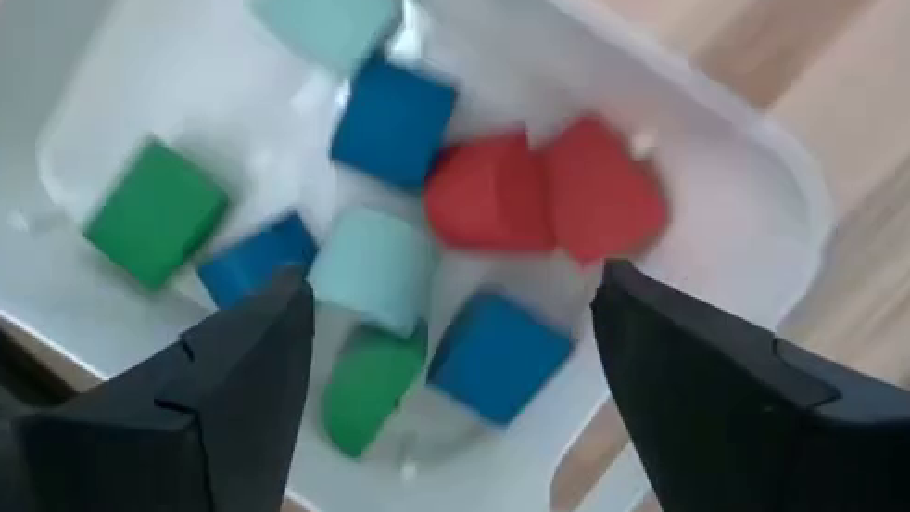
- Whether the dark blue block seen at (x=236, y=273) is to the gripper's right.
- No
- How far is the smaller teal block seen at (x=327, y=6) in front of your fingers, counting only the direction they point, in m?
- In the pointing direction, the distance still to close between the jaws and the smaller teal block seen at (x=327, y=6) is 0.098 metres.
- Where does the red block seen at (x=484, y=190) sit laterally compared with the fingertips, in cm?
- Seen from the wrist camera, the red block seen at (x=484, y=190) is offset from the fingertips by 1.4 centimetres right.
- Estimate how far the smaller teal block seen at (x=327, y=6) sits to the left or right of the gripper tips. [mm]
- In the left-right direction, the smaller teal block seen at (x=327, y=6) is displaced from the claw by 32 millimetres left.
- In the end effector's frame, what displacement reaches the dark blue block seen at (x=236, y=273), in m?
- The TCP reaches the dark blue block seen at (x=236, y=273) after a tool-frame translation of 0.060 metres left, 0.032 metres down and 0.069 metres forward.
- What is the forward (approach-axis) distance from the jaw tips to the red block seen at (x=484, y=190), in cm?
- The gripper's remaining advance to be level with the red block seen at (x=484, y=190) is 6.2 centimetres.
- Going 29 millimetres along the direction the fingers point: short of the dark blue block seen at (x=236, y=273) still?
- Yes
